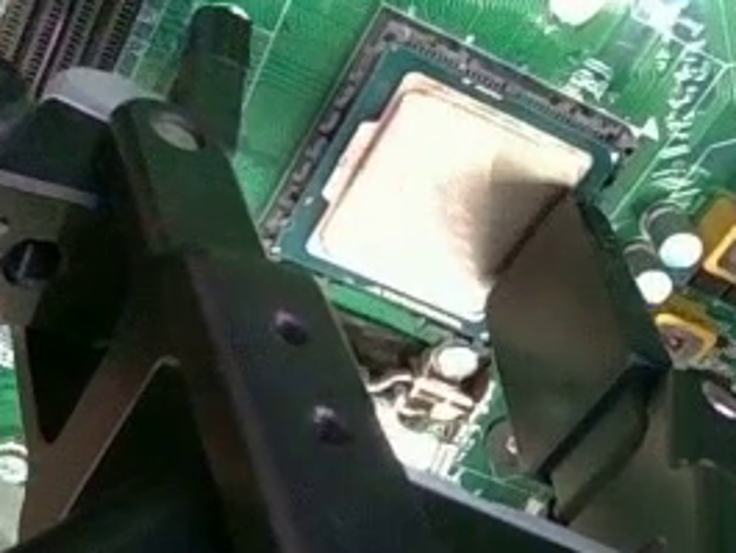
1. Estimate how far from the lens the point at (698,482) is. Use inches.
About 4.0in.
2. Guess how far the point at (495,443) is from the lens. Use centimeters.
Somewhere near 19.5cm.
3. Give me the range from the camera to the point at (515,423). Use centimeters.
Approximately 14.4cm.
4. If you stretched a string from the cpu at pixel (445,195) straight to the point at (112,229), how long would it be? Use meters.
Looks like 0.066m.
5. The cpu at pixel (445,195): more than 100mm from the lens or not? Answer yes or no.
Yes
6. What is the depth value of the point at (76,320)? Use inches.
About 4.4in.
